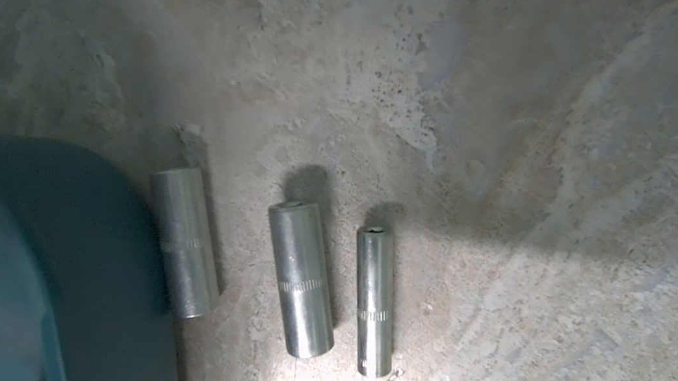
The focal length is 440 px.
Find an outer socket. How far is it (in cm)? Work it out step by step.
Pixel: (298, 239)
Edge pixels: (292, 201), (312, 356)
Span in the image = √((312 − 292)² + (356 − 201)²) = 156 px
Actual span ≈ 4.8 cm
Distance = focal length × actual span / span in the image = 440 × 4.8 / 156 = 13.5 cm
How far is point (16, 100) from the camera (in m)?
0.157
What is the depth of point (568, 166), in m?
0.131
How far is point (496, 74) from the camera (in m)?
0.130
